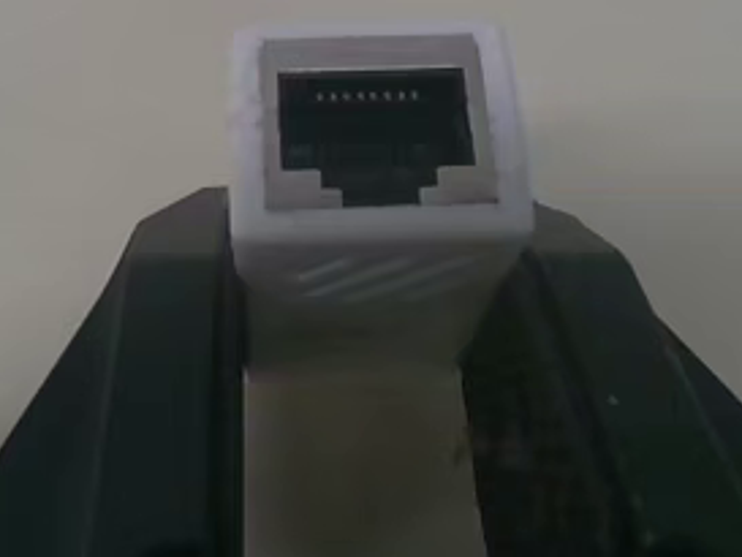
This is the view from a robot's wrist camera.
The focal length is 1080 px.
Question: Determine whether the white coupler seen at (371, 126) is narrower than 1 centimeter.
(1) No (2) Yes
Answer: 1

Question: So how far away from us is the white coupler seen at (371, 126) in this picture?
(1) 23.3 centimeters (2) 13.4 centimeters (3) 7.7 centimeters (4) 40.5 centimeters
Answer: 3

